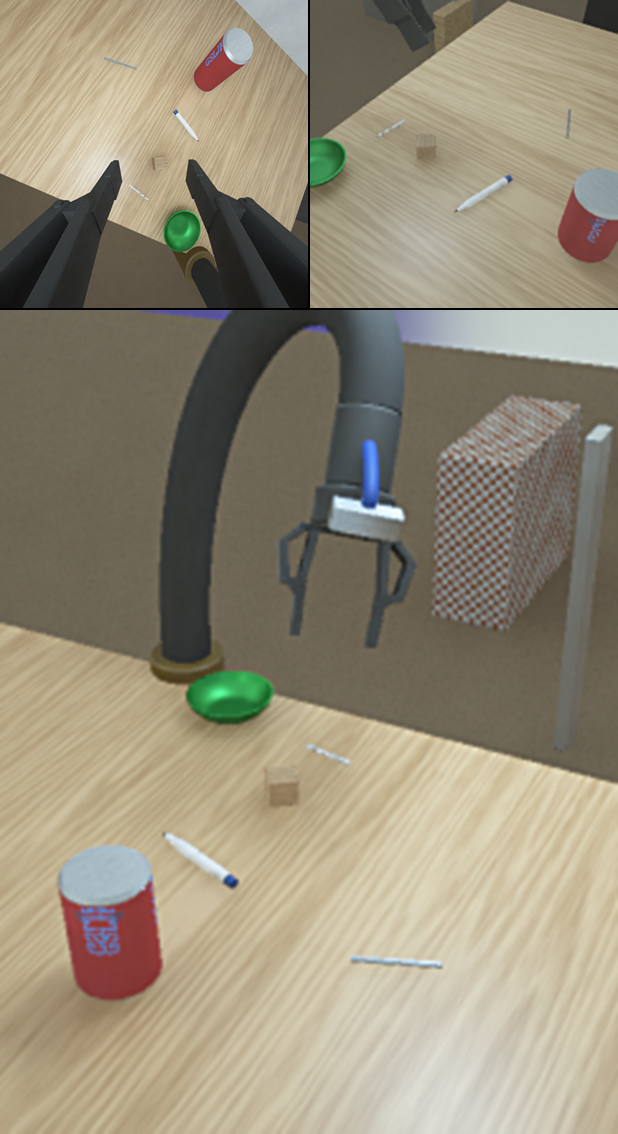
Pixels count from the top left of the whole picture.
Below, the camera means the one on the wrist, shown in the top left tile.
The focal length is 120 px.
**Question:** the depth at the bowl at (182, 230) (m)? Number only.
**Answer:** 0.308

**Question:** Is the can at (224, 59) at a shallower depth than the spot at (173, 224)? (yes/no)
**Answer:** yes

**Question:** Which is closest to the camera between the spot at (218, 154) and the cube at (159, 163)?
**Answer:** cube at (159, 163)

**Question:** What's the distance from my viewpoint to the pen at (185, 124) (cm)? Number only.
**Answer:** 31.1

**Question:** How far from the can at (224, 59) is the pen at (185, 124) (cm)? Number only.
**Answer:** 14.7

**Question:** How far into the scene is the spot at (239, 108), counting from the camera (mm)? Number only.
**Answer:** 367

